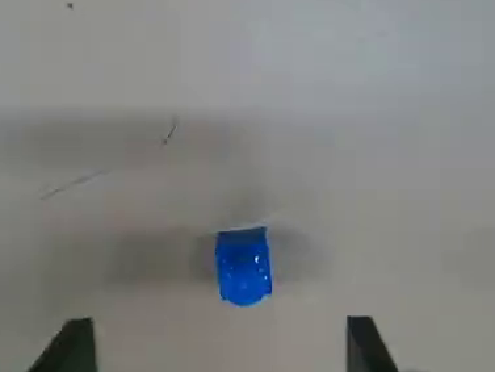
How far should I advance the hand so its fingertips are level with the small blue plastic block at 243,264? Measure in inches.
4.4 in
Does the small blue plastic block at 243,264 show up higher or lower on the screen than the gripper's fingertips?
higher
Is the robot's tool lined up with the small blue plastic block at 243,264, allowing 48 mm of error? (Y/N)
Y
